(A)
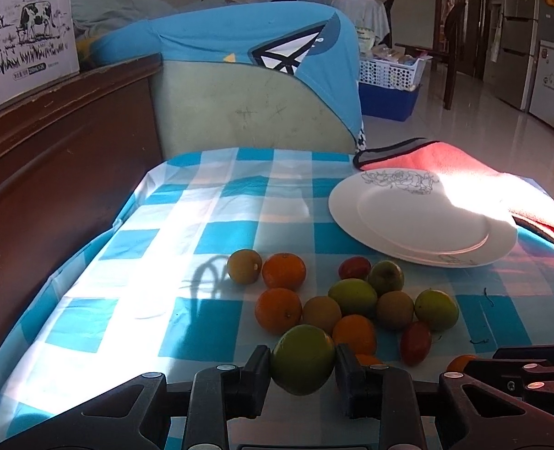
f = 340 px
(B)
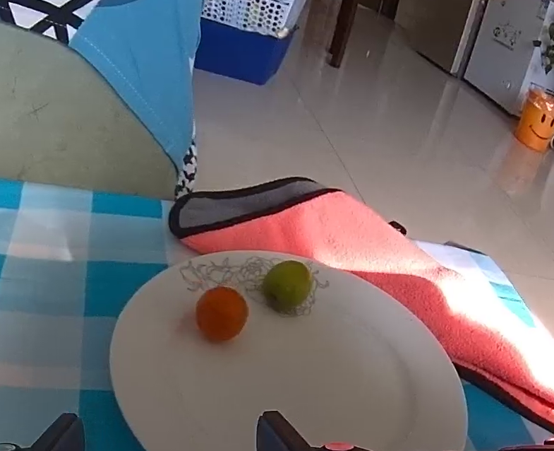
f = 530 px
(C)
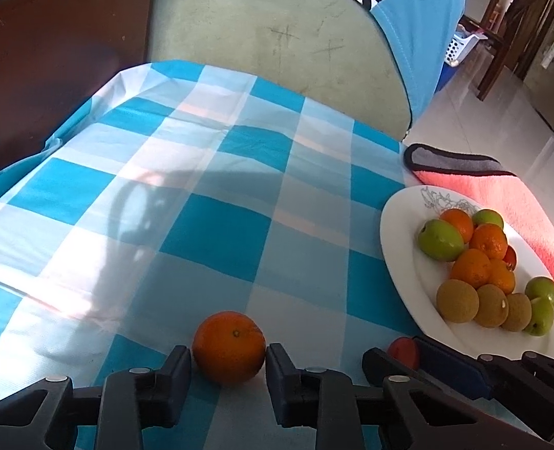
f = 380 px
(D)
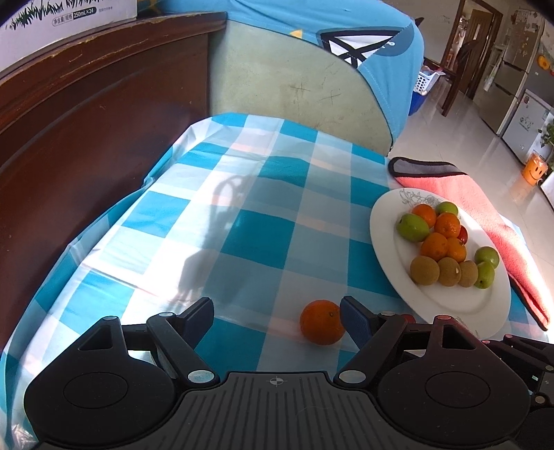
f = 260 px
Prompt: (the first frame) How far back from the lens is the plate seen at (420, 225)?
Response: Roughly 32.8 centimeters from the viewpoint.

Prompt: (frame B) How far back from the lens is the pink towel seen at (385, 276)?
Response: 37.0 centimeters from the camera.

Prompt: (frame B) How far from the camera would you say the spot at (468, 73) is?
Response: It's 291.6 centimeters away.

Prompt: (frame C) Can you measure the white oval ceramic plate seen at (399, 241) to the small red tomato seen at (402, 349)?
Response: Around 9.2 centimeters.

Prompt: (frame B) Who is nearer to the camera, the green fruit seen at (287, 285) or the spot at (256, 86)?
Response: I'd say the green fruit seen at (287, 285).

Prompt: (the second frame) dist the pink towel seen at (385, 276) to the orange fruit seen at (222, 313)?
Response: 13.5 centimeters

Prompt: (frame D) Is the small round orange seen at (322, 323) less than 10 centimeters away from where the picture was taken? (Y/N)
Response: N.

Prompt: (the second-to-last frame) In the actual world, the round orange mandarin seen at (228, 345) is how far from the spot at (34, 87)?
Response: That's roughly 22.5 centimeters.

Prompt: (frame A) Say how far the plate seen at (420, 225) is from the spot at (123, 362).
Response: I'd say 29.8 centimeters.

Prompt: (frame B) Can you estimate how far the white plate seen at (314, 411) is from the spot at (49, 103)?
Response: They're about 28.9 centimeters apart.

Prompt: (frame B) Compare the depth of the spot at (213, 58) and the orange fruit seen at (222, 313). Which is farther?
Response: The spot at (213, 58) sits farther back.

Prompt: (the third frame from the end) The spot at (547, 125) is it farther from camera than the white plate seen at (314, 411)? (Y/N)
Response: Y.

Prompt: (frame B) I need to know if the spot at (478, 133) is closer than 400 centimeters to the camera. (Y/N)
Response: Y.

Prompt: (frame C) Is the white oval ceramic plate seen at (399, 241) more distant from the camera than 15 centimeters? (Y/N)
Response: Y.

